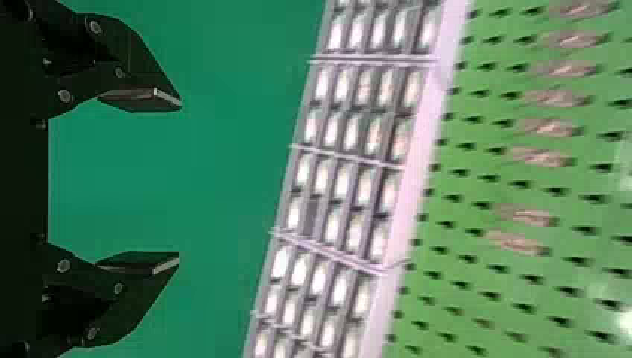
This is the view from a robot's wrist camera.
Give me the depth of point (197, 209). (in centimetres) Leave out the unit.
45.7
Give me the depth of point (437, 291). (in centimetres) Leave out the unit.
58.8
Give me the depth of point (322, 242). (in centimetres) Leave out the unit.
55.5
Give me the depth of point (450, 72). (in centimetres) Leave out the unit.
59.6
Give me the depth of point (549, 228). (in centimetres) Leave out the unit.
51.9
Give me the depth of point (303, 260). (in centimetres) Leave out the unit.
57.1
